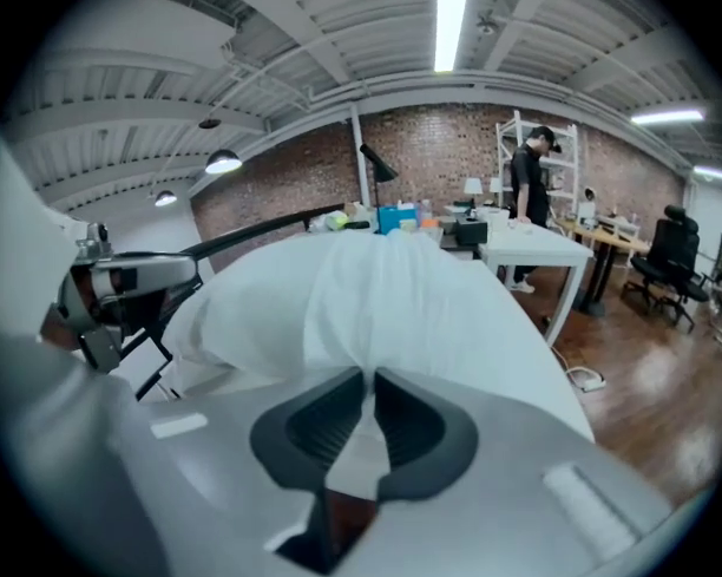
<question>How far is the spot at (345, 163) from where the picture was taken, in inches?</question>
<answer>Looks like 102.0 inches.</answer>
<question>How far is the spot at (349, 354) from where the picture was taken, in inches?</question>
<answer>Looks like 3.9 inches.</answer>
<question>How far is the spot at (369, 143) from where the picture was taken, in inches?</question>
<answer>Looks like 91.6 inches.</answer>
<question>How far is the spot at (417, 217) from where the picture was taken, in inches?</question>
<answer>Looks like 42.1 inches.</answer>
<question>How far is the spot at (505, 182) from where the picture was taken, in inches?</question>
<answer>Looks like 76.7 inches.</answer>
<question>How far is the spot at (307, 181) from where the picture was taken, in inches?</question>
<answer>Looks like 114.7 inches.</answer>
